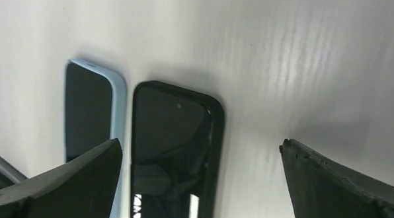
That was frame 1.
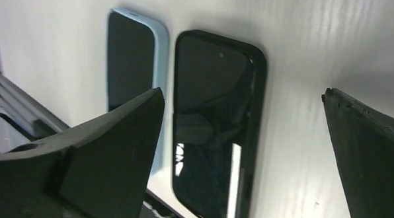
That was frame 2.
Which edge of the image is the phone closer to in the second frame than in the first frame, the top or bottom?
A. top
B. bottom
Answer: A
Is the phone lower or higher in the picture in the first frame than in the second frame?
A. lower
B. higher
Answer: A
